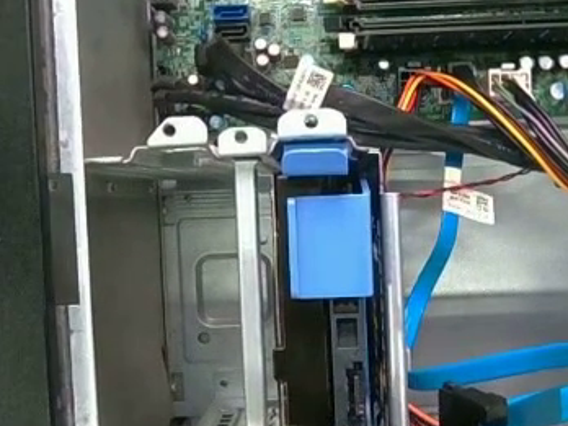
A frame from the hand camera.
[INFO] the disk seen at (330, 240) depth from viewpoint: 166mm
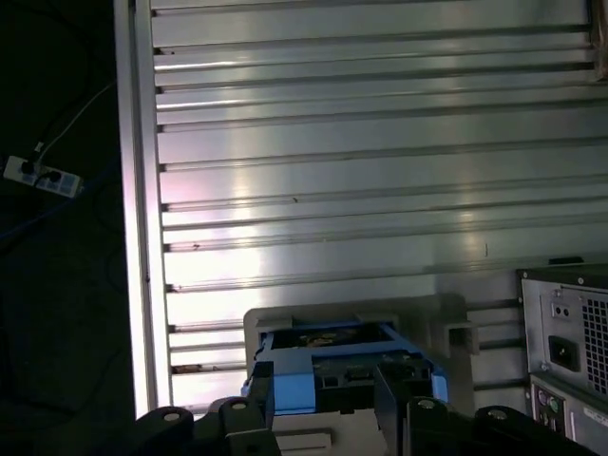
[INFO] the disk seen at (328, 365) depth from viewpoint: 230mm
